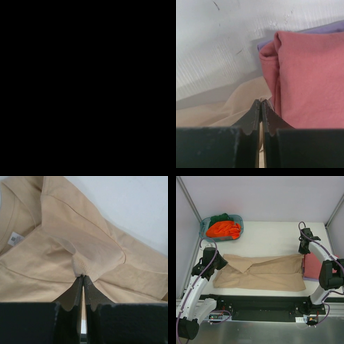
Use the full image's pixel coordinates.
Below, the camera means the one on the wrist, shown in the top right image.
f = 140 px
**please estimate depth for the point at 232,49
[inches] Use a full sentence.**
The point at 232,49 sits 8.8 in from the camera.

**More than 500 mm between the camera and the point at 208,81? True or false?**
False

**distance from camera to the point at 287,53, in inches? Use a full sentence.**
From where the picture was taken, the point at 287,53 is about 6.0 in away.

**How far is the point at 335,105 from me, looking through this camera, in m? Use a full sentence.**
The distance between the lens and the point at 335,105 is 0.204 m.

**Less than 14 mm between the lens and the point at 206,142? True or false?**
False

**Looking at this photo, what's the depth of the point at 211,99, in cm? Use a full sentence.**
The depth of the point at 211,99 is 24.5 cm.

